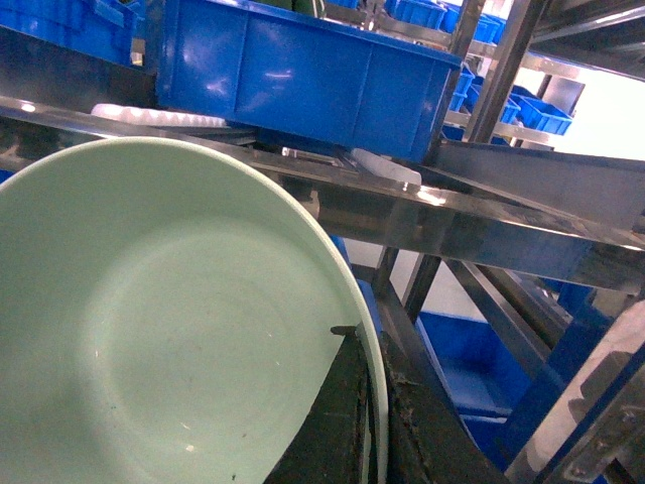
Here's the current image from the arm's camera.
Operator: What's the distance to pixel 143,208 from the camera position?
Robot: The depth of pixel 143,208 is 0.115m.
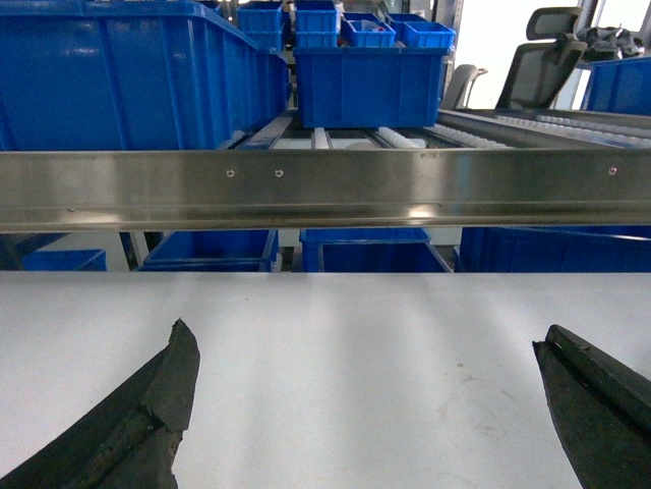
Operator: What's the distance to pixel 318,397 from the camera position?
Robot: The depth of pixel 318,397 is 0.403m.
